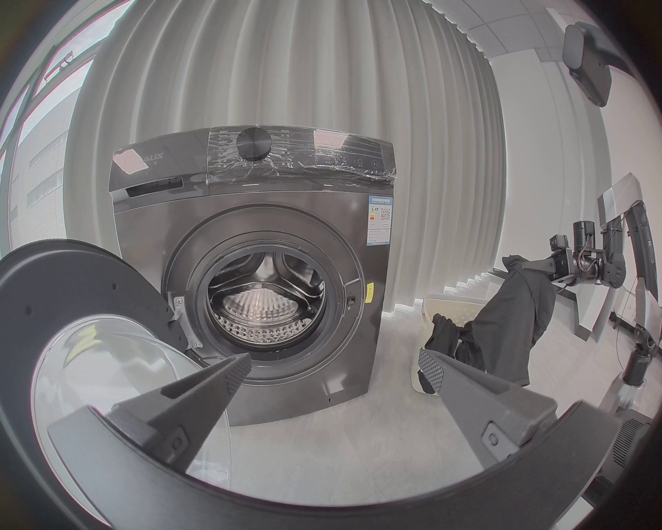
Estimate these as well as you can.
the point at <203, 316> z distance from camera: 319 mm.
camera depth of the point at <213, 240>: 289 mm.
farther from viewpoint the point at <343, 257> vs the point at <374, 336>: The point at <374, 336>.
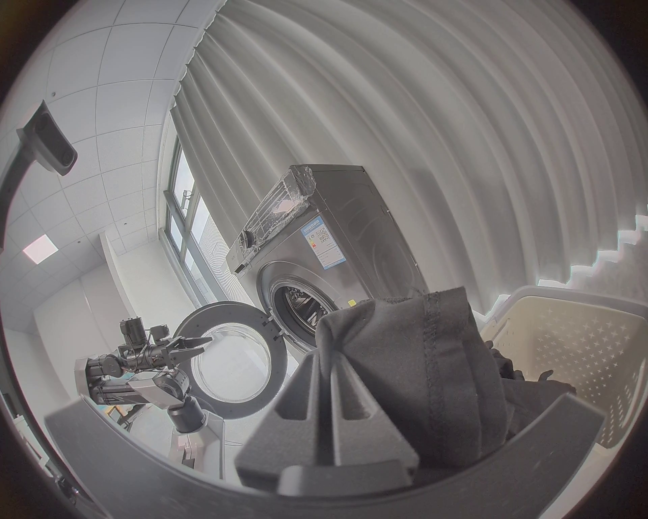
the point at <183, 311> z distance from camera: 3053 mm.
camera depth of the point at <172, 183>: 2113 mm.
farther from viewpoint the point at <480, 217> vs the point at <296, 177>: The point at <480, 217>.
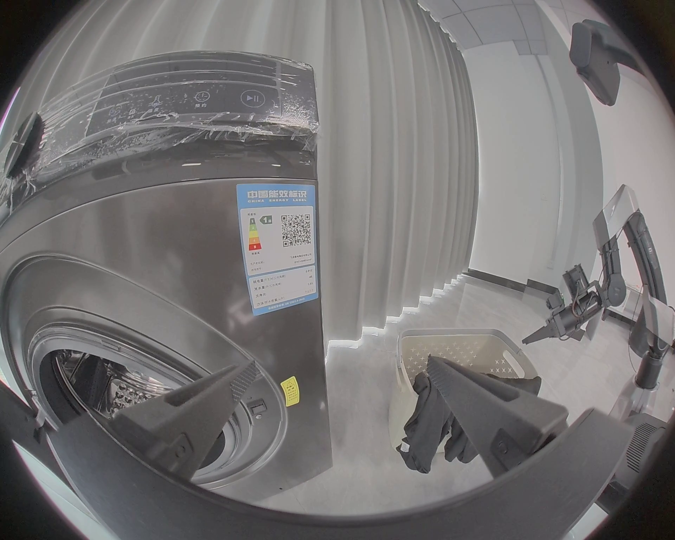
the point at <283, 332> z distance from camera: 173 mm.
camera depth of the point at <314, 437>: 261 mm.
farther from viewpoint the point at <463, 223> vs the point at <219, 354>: The point at <463, 223>.
